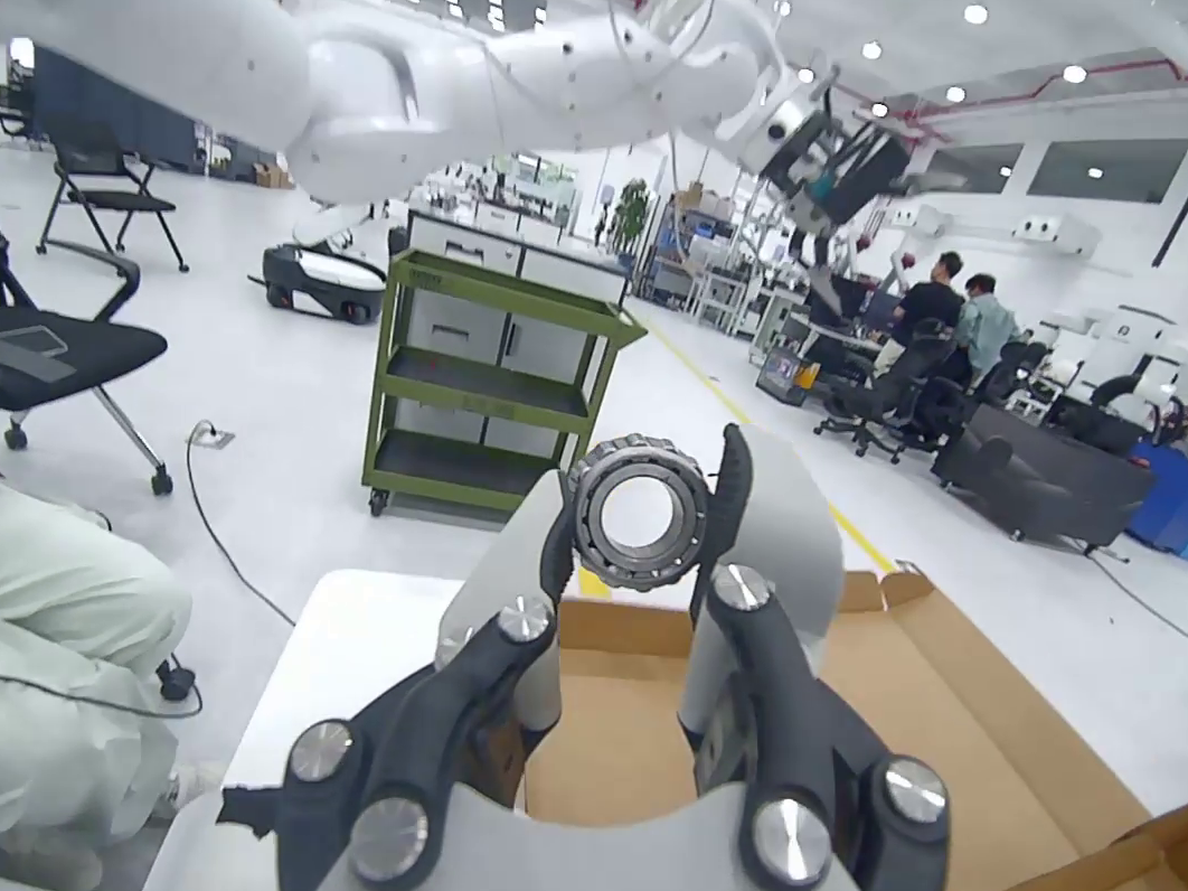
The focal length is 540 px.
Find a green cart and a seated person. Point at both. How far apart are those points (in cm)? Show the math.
Green cart: pixel (486, 397), depth ~ 150.0 cm
Seated person: pixel (41, 621), depth ~ 58.6 cm
Difference across the image ~ 49.2 cm
Depth difference = 150.0 - 58.6 = 91.4 cm
Distance = sqrt(difference across the image**2 + depth difference**2) = sqrt(49.2**2 + 91.4**2) = 103.8 cm
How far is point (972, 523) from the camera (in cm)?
301.8
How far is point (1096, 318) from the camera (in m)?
2.964
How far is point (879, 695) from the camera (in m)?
0.493
